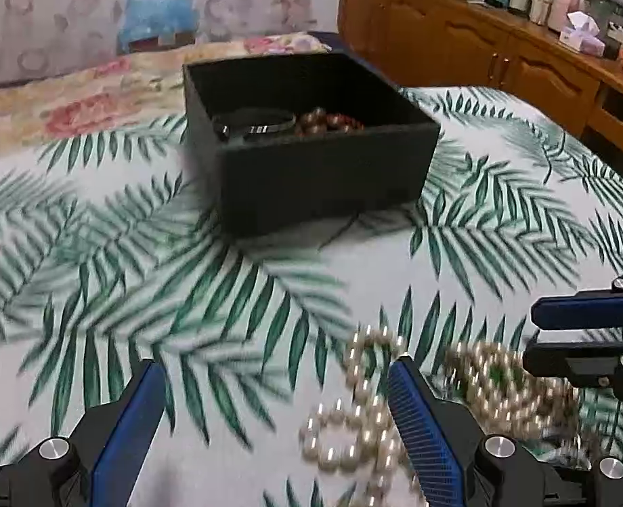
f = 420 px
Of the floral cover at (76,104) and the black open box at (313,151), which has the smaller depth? the black open box
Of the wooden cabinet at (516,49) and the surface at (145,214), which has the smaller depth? the surface at (145,214)
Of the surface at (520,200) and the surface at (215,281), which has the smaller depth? the surface at (215,281)
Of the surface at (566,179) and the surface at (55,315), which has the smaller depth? the surface at (55,315)
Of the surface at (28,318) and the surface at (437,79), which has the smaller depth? the surface at (28,318)
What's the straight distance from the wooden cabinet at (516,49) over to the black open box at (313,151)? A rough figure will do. approximately 1.39 metres
